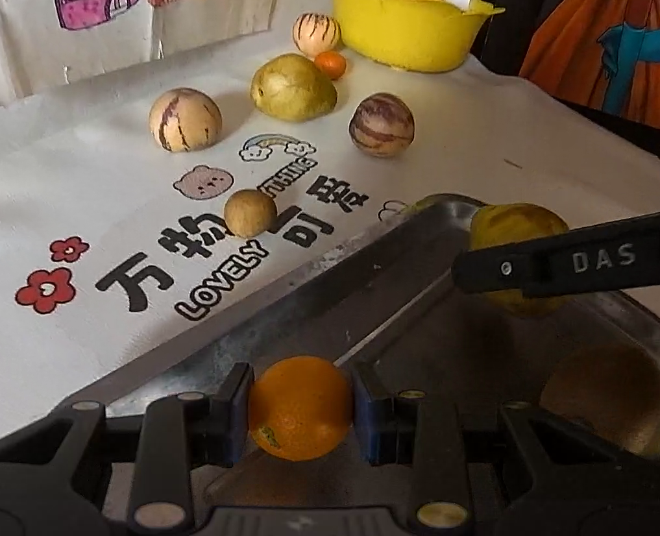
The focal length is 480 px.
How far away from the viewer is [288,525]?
0.058 m

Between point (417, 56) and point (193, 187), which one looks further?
point (417, 56)

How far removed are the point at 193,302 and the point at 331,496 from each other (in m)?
0.113

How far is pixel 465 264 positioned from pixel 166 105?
0.219 meters

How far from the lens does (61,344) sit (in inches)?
7.41

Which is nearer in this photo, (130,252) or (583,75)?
(130,252)

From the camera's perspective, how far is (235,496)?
0.504ft

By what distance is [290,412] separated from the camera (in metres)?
0.128

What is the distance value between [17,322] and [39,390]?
4.1 cm

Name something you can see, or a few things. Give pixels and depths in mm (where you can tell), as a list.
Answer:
- small orange (330,65)
- yellow bowl (403,30): 465 mm
- pear (292,88): 345 mm
- small brown fruit (251,213): 253 mm
- metal tray (400,278): 259 mm

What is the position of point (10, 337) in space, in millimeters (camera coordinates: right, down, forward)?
(-144, 33, 182)

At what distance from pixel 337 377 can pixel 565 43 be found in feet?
3.126

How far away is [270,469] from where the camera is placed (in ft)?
0.539

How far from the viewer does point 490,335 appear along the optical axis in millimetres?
243

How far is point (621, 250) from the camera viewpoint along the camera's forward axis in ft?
0.404

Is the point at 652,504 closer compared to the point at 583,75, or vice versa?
the point at 652,504

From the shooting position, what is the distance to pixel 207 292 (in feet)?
0.753

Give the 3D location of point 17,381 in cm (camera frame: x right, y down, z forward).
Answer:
(-13.1, 4.9, 16.9)
